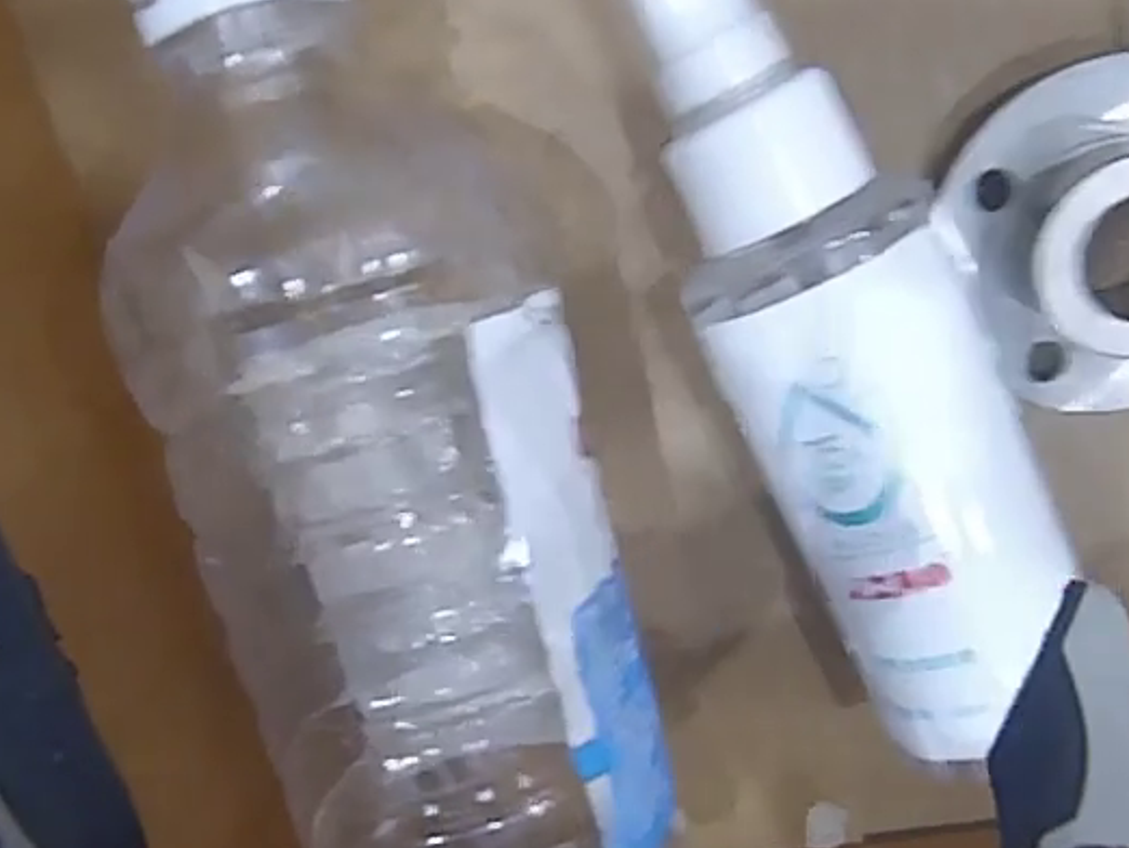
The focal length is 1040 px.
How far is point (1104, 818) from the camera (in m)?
0.089
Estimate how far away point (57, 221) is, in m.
0.186
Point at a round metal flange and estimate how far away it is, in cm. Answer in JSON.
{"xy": [1125, 210], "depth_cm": 15.7}
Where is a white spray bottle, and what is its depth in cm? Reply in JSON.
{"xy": [827, 306], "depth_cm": 14.4}
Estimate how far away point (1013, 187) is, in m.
0.162
